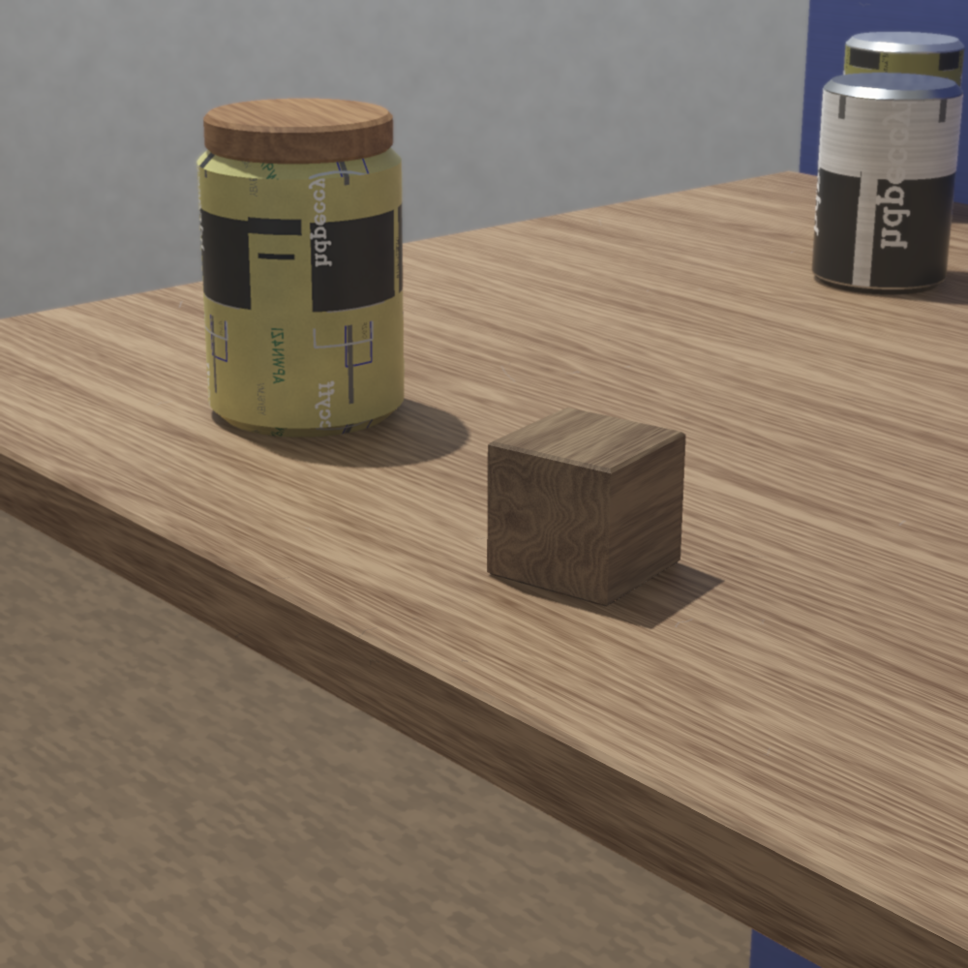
Question: Quick one: depth of the jar at (x=302, y=265)?
Answer: 30.1in

Question: Quick one: depth of the can at (x=886, y=182)?
Answer: 39.5in

Question: Quick one: depth of the block at (x=585, y=504)?
Answer: 24.6in

Question: Quick one: depth of the surface at (x=639, y=13)?
Answer: 152.7in

Question: Quick one: depth of the surface at (x=90, y=951)?
Answer: 78.9in

